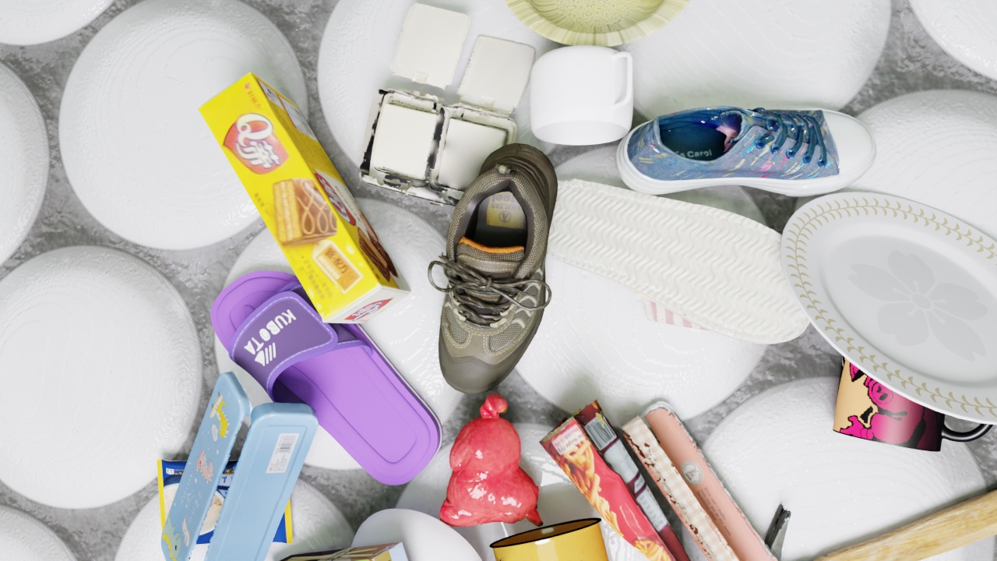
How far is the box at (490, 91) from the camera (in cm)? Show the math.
Edges: (468, 15), (417, 197)
True span parallel to the image plane ≈ 18.3 cm
Apparent span = √((468 - 417)² + (197 - 15)²) = 189 px
Focal length ≈ 710 px
Depth = focal length × true span / apparent span = 710 × 18.3 / 189 = 68.7 cm
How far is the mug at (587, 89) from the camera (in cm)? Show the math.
Edges: (529, 95), (633, 95)
True span parallel to the image plane ≈ 9.3 cm
Apparent span = 633 - 529 = 104 px
Depth = focal length × true span / apparent span = 710 × 9.3 / 104 = 63.5 cm
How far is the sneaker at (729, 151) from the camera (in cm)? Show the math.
Edges: (616, 149), (875, 154)
True span parallel to the image plane ≈ 22.6 cm
Apparent span = √((875 - 616)² + (154 - 149)²) = 259 px
Depth = focal length × true span / apparent span = 710 × 22.6 / 259 = 62.0 cm
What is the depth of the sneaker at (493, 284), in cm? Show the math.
Edges: (498, 148), (483, 392)
True span parallel to the image plane ≈ 21.0 cm
Apparent span = √((498 - 483)² + (392 - 148)²) = 244 px
Depth = focal length × true span / apparent span = 710 × 21.0 / 244 = 61.1 cm
